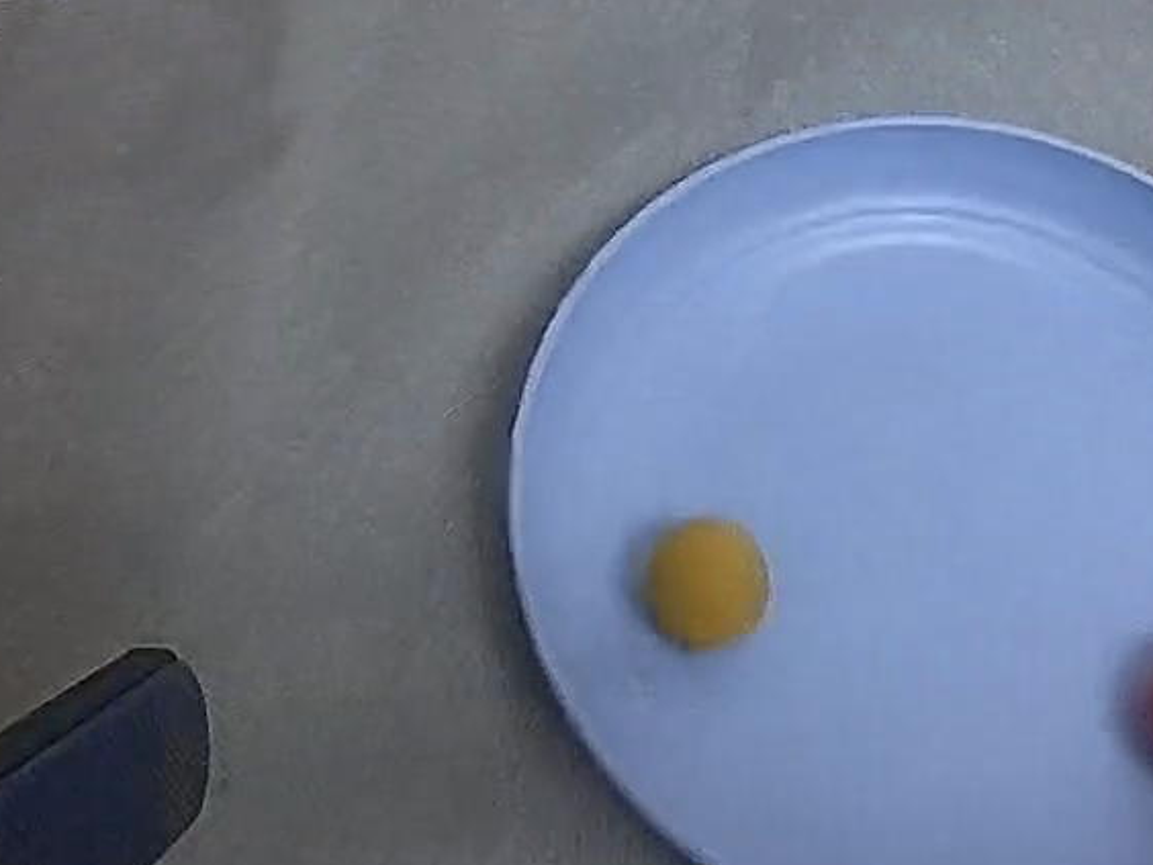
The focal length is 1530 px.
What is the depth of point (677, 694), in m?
0.304
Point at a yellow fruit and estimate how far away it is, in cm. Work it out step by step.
Position in the image: (706, 581)
Edge pixels: (639, 601), (768, 568)
Apparent size = √((768 − 639)² + (601 − 568)²) = 133 px
Real size ≈ 2.7 cm
Distance = focal length × real size ÷ apparent size = 1530 × 2.7 ÷ 133 = 31.1 cm
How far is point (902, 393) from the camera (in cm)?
34.5
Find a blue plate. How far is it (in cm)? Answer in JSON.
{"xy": [961, 346], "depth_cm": 35.2}
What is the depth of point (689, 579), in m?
0.300
